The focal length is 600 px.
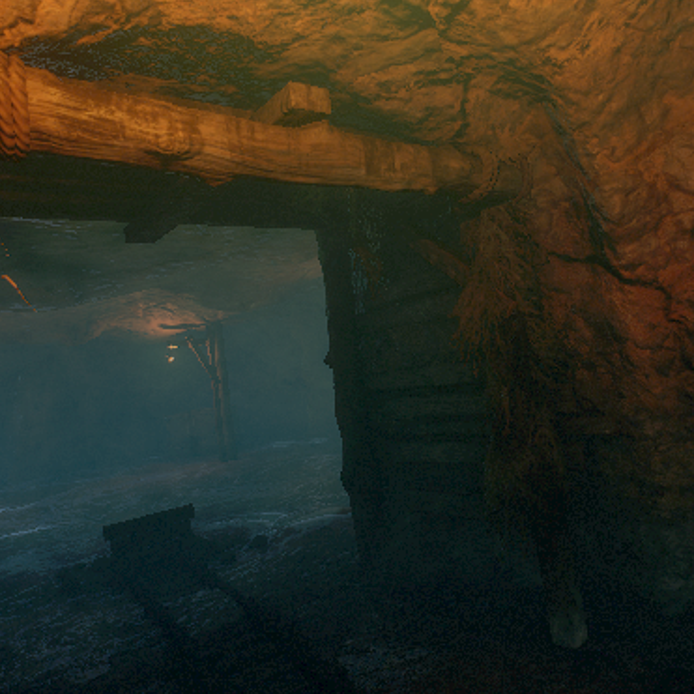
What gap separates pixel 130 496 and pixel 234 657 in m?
12.2

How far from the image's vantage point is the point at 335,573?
7.44 meters

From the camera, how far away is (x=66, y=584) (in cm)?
884

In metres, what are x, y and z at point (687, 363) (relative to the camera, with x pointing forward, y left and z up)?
(4.30, -2.62, -0.13)

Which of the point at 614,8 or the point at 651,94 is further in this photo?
the point at 651,94

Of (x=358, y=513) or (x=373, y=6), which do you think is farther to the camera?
(x=358, y=513)

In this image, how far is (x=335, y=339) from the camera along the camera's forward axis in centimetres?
707

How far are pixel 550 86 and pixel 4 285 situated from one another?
10328 mm

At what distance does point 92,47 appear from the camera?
345cm

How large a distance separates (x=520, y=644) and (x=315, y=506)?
275 inches

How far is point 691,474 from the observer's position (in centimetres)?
458

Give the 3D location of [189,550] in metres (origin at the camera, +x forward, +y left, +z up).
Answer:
(9.53, 2.24, -2.97)

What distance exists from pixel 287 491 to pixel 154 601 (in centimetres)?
621

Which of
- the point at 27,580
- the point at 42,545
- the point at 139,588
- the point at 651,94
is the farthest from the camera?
the point at 42,545

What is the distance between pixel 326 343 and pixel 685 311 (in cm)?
1989

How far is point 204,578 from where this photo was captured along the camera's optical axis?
819 centimetres

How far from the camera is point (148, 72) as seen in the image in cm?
373

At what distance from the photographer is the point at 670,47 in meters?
3.64

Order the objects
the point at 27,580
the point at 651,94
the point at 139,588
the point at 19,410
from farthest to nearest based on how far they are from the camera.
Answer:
1. the point at 19,410
2. the point at 27,580
3. the point at 139,588
4. the point at 651,94

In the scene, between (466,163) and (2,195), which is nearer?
(466,163)

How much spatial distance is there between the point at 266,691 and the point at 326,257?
14.3 ft

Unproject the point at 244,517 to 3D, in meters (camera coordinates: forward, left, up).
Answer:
(11.86, 1.83, -3.13)

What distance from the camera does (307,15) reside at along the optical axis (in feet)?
11.2
